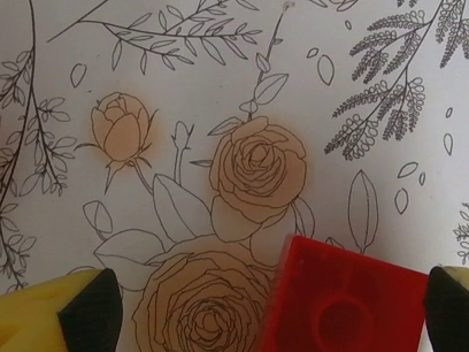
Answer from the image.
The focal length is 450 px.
Need to align with the small red studded plastic brick near (x=335, y=333): what's my horizontal and vertical correction? Tell me briefly.
=> Roughly 0.5 in to the right and 0.3 in down.
Looking at this photo, what's the depth of the small red studded plastic brick near (x=335, y=333)? Tell me briefly.
=> 3.7 in from the camera.
